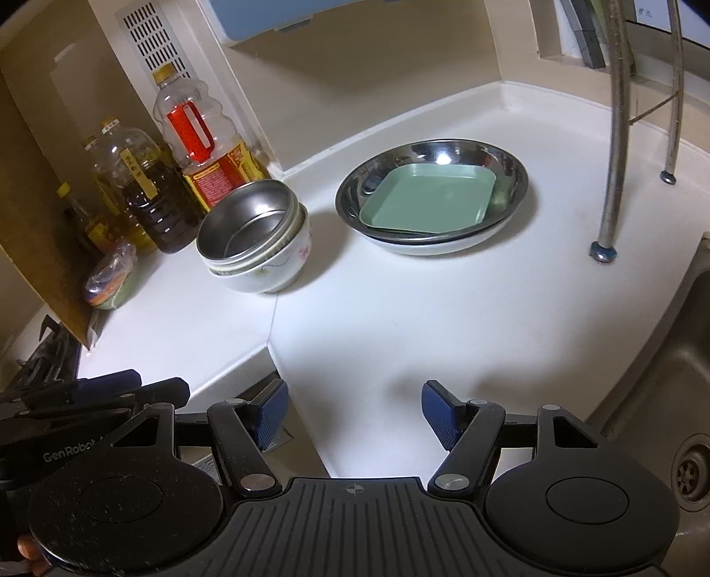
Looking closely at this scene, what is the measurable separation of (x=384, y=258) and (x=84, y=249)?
0.672m

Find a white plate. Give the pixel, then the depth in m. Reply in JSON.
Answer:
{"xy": [444, 246], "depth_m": 0.300}

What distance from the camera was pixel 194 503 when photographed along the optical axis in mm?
49

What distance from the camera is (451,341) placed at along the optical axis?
270 millimetres

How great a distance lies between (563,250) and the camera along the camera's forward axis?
11.17 inches

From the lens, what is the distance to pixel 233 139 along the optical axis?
44.5cm

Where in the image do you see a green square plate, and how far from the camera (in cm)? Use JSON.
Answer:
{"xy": [428, 199], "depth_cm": 37.7}

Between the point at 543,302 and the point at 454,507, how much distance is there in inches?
10.41

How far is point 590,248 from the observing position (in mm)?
267

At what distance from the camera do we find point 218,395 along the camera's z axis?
13.60 inches

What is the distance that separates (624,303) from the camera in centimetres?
22.5

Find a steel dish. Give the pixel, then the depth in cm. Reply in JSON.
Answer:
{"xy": [510, 177], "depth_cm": 30.7}

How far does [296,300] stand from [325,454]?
0.175m

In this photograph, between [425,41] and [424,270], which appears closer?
[424,270]

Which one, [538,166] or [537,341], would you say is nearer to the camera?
[537,341]

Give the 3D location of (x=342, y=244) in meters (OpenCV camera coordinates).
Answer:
(-0.002, -0.077, 0.398)

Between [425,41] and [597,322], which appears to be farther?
[425,41]

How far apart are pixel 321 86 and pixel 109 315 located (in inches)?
21.42

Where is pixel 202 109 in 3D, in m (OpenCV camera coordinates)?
(-0.208, -0.293, 0.400)

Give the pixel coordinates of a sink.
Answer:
(666, 400)

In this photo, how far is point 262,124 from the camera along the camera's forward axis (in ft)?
1.325

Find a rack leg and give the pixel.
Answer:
[617,132]
